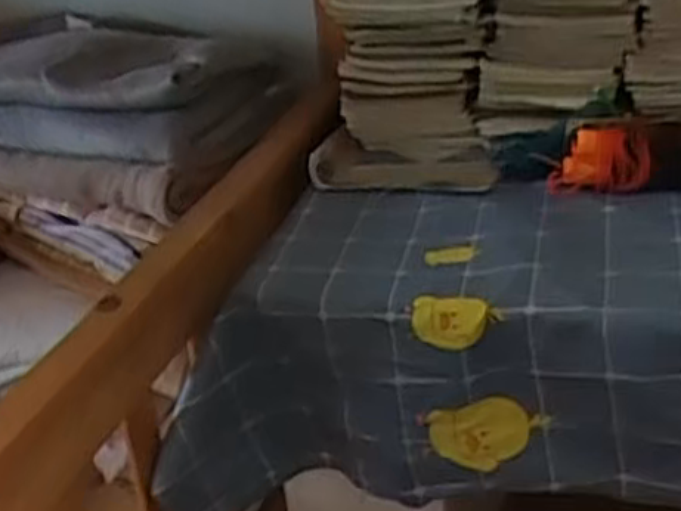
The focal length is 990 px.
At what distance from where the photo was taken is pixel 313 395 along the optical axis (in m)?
1.205

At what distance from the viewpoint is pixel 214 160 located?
1.548 meters

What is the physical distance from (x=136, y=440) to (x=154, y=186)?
443mm

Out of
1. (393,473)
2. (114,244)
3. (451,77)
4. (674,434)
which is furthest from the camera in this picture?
(114,244)

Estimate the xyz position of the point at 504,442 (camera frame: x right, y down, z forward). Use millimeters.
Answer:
(189, 215, 1152)

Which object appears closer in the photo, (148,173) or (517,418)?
(517,418)

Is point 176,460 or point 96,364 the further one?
point 176,460

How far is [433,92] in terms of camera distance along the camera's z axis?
4.559 ft

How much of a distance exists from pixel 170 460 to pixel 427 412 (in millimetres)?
324

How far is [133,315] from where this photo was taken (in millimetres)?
1103

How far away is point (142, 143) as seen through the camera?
1.482 meters

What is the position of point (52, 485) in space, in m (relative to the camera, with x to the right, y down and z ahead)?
(-0.305, 0.243, 1.049)

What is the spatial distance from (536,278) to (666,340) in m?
0.156

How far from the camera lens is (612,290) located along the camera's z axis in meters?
1.084

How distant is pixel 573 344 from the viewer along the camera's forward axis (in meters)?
1.066

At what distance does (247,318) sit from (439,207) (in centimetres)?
29.2

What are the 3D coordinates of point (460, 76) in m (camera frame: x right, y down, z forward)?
(0.165, -0.247, 1.362)

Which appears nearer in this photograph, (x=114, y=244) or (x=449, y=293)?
(x=449, y=293)

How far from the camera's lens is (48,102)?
59.73 inches

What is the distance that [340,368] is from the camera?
1168 millimetres

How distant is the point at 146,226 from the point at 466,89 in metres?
0.522

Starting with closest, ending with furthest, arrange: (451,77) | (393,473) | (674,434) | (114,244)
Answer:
(674,434)
(393,473)
(451,77)
(114,244)

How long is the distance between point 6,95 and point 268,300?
655 mm
